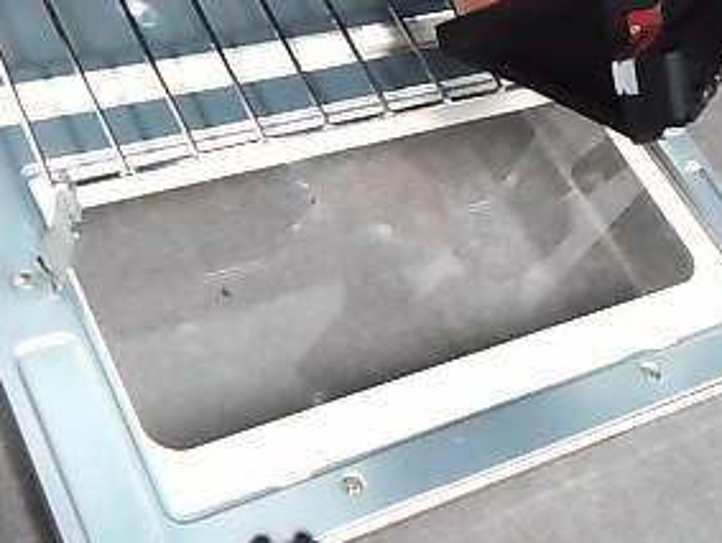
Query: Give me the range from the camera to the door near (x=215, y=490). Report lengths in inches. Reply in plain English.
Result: Relative to the camera, the door near (x=215, y=490) sits at a depth of 13.7 inches.
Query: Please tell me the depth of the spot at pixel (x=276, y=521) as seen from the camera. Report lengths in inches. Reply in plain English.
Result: Along the camera's viewing axis, the spot at pixel (x=276, y=521) is 13.9 inches out.
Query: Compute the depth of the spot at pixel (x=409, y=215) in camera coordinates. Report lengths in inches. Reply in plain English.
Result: The scene depth at the spot at pixel (x=409, y=215) is 18.4 inches.
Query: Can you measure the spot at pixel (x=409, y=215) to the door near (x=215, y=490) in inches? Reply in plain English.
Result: Measured point to point, the spot at pixel (x=409, y=215) and the door near (x=215, y=490) are 6.3 inches apart.
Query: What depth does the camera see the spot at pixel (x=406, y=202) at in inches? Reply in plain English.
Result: The scene depth at the spot at pixel (x=406, y=202) is 18.5 inches.
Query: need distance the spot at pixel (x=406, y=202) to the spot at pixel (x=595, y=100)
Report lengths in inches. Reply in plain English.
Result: The actual distance between the spot at pixel (x=406, y=202) and the spot at pixel (x=595, y=100) is close to 3.5 inches.
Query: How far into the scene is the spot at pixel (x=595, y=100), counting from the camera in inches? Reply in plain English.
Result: Along the camera's viewing axis, the spot at pixel (x=595, y=100) is 16.3 inches out.
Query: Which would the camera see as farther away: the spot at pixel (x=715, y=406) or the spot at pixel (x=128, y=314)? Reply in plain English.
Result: Of the spot at pixel (x=715, y=406) and the spot at pixel (x=128, y=314), the more distant from the viewpoint is the spot at pixel (x=715, y=406).
